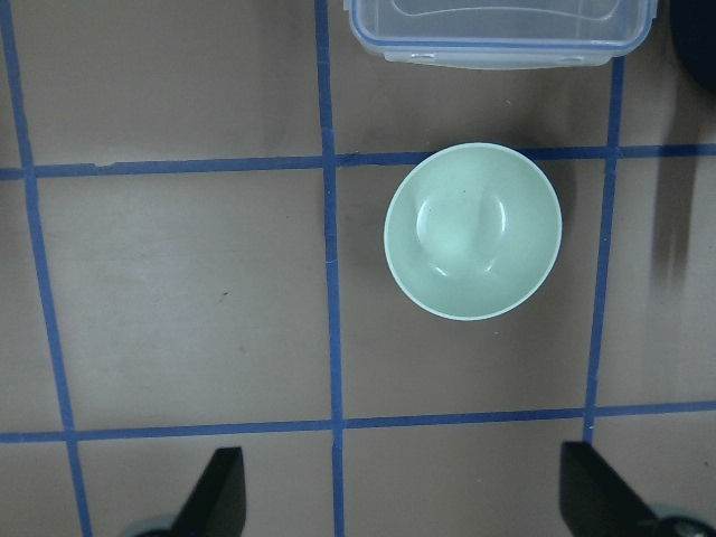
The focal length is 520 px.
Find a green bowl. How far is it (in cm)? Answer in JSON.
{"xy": [473, 234], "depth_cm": 43.6}
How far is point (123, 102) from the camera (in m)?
0.410
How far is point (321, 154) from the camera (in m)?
0.424
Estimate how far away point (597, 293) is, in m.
0.460
